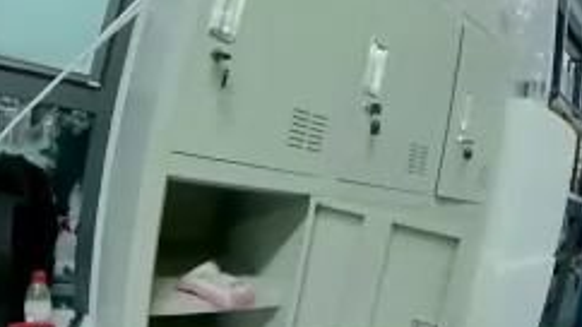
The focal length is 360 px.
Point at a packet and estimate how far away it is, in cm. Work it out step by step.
Position in the image: (215, 282)
Endpoints: (187, 273), (255, 304)
Apparent span = √((255 - 187)² + (304 - 273)²) = 75 px
Real span ≈ 12.9 cm
Depth = focal length · real span / apparent span = 360 · 12.9 / 75 = 61.9 cm
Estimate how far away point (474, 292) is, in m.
1.001
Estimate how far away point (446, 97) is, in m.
0.803
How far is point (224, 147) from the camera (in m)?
0.499
